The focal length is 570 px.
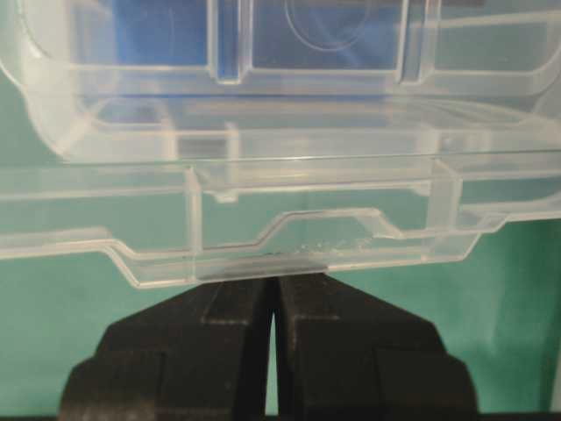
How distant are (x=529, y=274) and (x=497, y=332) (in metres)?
0.050

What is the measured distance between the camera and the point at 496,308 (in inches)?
16.62

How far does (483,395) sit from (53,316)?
32.2 centimetres

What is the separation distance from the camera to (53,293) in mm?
356

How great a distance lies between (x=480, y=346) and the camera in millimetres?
429

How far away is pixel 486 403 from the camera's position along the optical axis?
44.5cm

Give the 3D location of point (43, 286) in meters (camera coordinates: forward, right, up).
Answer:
(0.354, -0.146, -0.042)

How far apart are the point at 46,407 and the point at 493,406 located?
0.332 meters

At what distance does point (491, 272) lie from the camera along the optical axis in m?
0.413

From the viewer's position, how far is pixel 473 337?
0.426m

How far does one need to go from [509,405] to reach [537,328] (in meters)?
0.068

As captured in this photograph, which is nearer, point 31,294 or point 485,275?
point 31,294

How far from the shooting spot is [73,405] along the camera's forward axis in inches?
2.68

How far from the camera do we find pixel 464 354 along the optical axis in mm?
429

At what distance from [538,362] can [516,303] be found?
0.188 ft

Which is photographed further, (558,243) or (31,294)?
(558,243)

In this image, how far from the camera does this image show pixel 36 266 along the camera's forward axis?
0.350 metres

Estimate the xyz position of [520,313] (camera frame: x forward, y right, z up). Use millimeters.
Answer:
(427, 182, -72)

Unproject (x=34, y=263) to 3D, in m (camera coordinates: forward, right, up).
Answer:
(0.349, -0.149, -0.028)

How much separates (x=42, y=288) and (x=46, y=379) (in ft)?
0.207
